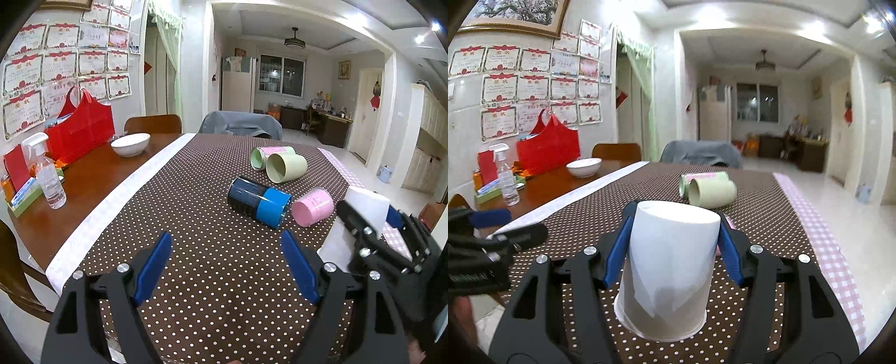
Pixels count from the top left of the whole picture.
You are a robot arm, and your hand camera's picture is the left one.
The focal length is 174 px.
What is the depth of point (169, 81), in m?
2.01
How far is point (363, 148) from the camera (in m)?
2.90
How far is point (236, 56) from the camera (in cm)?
300.1
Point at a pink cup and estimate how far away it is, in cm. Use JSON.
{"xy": [313, 206], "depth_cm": 28.6}
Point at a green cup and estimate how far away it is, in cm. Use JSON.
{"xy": [286, 167], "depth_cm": 40.4}
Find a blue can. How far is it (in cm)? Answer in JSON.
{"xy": [259, 202], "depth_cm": 29.3}
